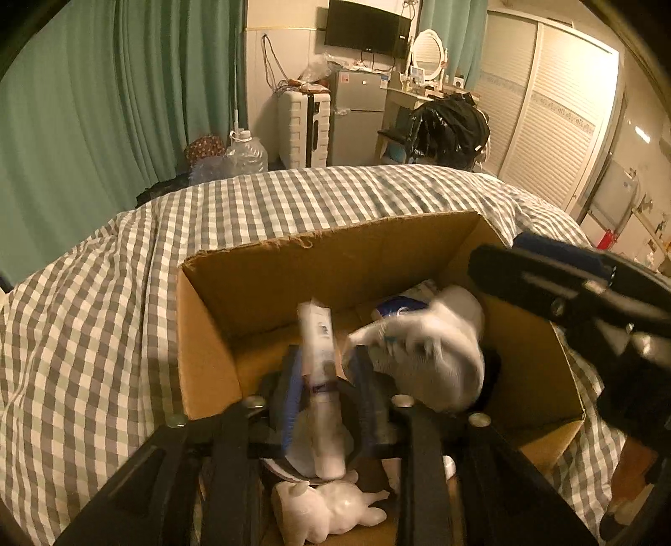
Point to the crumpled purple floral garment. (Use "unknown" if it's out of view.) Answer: unknown
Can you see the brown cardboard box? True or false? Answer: true
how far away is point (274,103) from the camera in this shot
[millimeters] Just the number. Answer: 1566
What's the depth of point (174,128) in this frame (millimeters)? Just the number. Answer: 1433
